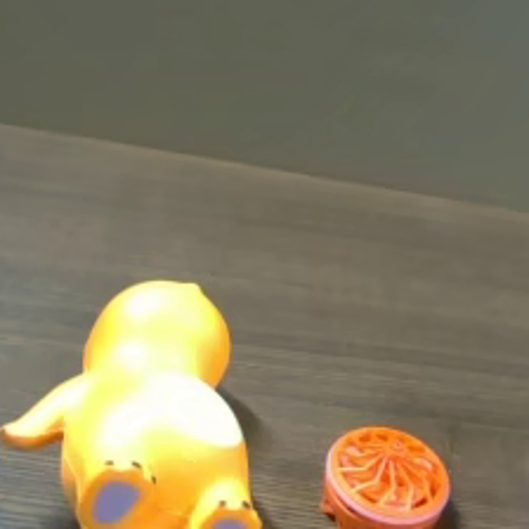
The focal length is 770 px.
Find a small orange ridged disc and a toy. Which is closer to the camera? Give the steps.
Small orange ridged disc: at (386, 499), depth ≈ 30.5 cm
Toy: at (138, 416), depth ≈ 25.2 cm
Depths: 25.2 < 30.5
Answer: toy
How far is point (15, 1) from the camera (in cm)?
57.2
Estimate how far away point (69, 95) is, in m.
0.607
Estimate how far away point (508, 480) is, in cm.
35.8
